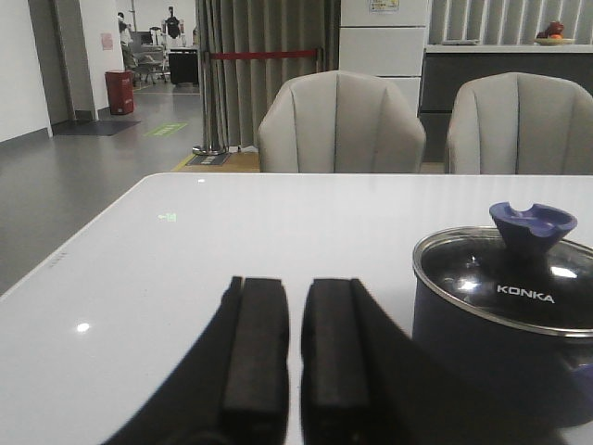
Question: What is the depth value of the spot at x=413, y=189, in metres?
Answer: Roughly 0.843m from the viewpoint.

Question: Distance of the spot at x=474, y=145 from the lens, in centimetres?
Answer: I'd estimate 130.9cm.

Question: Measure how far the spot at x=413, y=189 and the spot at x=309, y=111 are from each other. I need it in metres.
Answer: Estimated: 0.623m.

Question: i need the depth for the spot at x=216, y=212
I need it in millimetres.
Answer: Maybe 736mm.

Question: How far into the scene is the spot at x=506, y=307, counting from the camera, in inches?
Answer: 12.4in or so.

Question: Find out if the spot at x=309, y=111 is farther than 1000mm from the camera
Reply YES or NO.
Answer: YES

